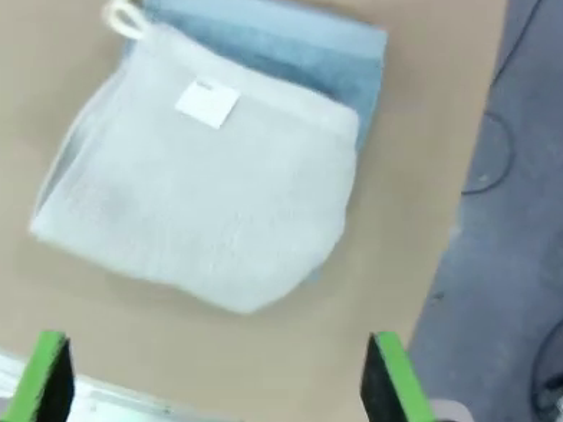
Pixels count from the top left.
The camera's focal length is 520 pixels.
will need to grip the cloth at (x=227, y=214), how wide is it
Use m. 0.179 metres
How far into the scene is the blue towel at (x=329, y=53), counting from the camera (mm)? 322 millimetres
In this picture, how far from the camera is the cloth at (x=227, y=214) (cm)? 30.7 centimetres
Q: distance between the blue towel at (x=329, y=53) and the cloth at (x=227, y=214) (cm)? 12.2 centimetres
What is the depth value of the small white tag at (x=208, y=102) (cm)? 31.4 centimetres
